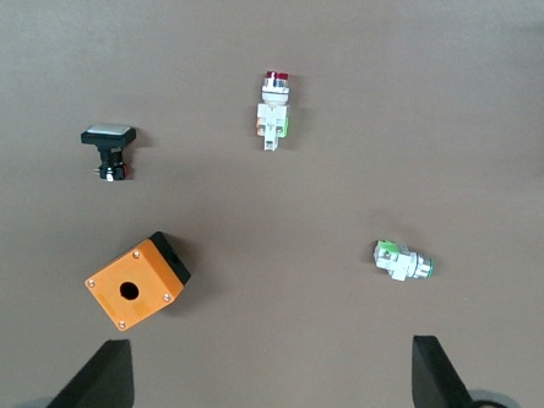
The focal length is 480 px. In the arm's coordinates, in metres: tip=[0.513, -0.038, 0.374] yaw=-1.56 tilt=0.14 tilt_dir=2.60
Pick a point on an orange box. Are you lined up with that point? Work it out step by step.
Orange box: at (147, 277)
Where the gripper would land: (321, 154)
Gap right in the picture ≈ -0.187 m
Gap up in the picture ≈ -0.123 m
Picture right, in the arm's axes = (cos(yaw), sin(yaw)) = (cos(-1.56), sin(-1.56)) = (0.011, -1.000)
Picture up, in the arm's axes = (-sin(yaw), cos(yaw)) = (1.000, 0.011)
Move = gap right × picture right + gap up × picture up = -0.187 × (0.011, -1.000) + (-0.123) × (1.000, 0.011) = (-0.125, 0.186) m
Goal = tip + move = (0.513, -0.038) + (-0.125, 0.186) = (0.388, 0.148) m
Length of the move = √((-0.125)² + 0.186²) = 0.224 m
Lined up (within 0.02 m)? 0.224 ≥ 0.02, so no
